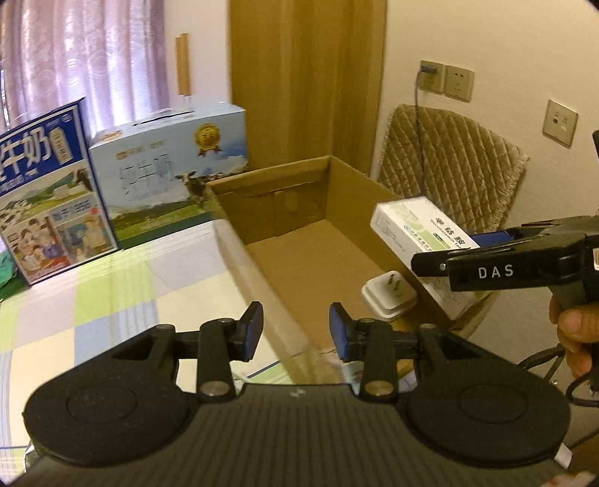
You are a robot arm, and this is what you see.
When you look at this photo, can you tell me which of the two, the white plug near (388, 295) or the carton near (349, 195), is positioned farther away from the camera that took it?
The carton
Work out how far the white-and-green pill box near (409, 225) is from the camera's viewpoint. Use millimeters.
223 mm
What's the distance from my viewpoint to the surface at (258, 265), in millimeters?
423 mm
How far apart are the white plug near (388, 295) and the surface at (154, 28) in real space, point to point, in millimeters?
1345 mm
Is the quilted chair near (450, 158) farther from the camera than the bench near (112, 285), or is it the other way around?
The quilted chair
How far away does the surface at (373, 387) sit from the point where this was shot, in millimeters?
62 mm
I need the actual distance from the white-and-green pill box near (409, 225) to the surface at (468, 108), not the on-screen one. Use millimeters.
582 mm
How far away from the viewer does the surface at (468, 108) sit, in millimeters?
562 mm
